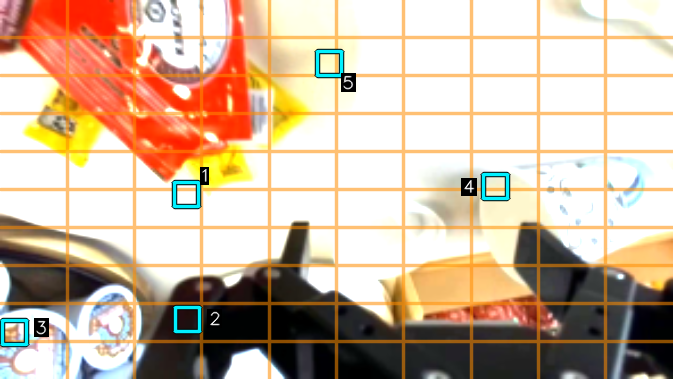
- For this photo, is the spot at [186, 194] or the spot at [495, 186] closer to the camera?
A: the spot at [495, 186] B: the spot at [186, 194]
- B: the spot at [186, 194]
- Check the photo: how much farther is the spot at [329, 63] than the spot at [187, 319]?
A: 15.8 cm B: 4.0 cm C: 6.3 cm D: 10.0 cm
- D: 10.0 cm
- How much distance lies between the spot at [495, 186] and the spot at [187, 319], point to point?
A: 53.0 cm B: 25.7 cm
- B: 25.7 cm
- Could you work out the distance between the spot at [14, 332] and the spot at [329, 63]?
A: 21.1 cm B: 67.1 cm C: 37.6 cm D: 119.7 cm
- A: 21.1 cm
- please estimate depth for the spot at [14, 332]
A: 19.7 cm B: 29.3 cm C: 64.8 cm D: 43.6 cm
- A: 19.7 cm
